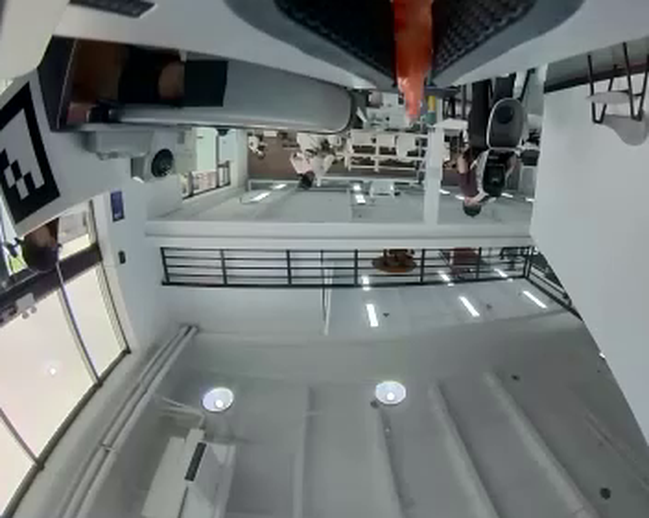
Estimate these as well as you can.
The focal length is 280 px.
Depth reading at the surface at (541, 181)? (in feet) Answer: 8.6 feet
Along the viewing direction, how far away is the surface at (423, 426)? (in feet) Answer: 16.1 feet
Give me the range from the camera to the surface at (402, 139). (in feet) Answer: 14.4 feet
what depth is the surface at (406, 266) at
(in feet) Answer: 17.6 feet
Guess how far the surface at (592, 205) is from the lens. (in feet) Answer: 5.9 feet
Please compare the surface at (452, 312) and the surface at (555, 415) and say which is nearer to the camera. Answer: the surface at (555, 415)
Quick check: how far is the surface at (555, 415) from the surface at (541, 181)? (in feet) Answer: 15.7 feet
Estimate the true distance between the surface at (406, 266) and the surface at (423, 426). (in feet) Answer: 10.6 feet
